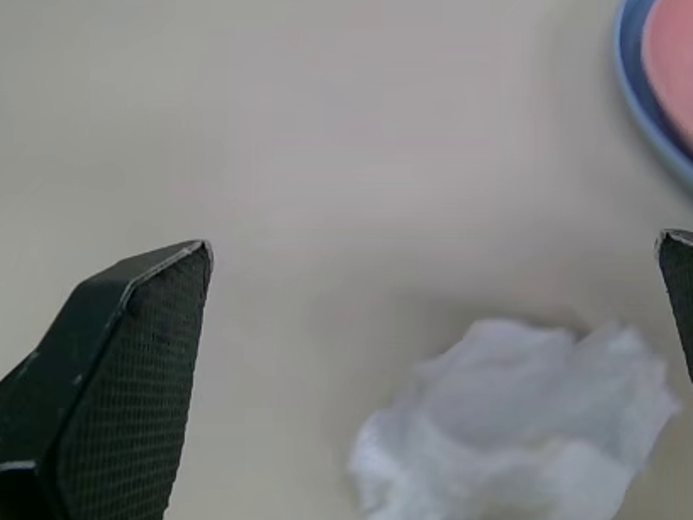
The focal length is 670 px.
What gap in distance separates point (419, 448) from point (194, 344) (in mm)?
89

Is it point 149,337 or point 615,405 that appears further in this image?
point 615,405

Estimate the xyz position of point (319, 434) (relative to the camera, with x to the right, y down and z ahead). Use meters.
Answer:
(-0.007, 0.049, 0.194)

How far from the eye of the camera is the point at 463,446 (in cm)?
16.4

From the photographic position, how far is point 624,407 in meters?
0.15

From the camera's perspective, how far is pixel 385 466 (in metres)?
0.17

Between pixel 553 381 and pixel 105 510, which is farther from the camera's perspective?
pixel 553 381

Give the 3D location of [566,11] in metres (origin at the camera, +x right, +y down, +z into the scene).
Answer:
(0.094, -0.107, 0.275)

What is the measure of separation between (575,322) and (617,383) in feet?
0.14

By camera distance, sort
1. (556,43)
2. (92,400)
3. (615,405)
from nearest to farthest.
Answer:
(92,400) → (615,405) → (556,43)

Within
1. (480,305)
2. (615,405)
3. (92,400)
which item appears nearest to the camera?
(92,400)

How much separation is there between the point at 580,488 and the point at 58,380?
0.12m

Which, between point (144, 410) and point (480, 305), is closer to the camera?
point (144, 410)

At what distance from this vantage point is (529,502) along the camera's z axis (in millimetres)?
154

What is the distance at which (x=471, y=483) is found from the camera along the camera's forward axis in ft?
0.53

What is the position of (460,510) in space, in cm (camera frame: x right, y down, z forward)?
(2.7, 5.9, 16.1)

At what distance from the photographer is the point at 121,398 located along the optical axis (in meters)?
0.07

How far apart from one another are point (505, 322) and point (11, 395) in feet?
0.47

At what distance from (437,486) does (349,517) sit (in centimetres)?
2.9

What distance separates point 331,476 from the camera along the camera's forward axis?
187 millimetres

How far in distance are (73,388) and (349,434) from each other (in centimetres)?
13.7

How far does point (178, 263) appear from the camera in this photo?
0.09 m

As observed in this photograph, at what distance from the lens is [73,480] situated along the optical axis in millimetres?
62
